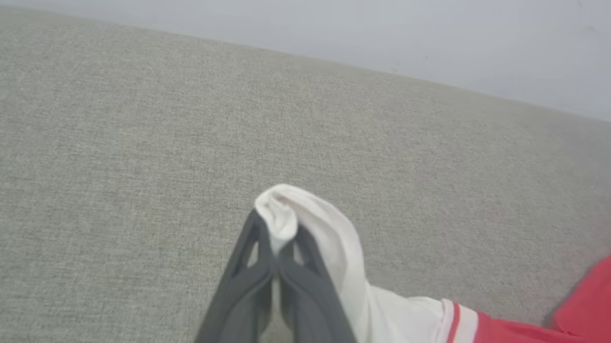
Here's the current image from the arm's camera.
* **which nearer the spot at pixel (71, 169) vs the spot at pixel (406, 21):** the spot at pixel (71, 169)
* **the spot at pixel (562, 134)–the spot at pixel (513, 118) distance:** 53 mm
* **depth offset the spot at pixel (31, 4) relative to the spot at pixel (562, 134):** 81 mm
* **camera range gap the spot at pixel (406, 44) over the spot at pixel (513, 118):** 178 mm
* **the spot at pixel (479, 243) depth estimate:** 237 mm
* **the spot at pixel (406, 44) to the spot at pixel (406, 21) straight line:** 34 mm
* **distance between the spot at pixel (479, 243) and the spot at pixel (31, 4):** 587 mm
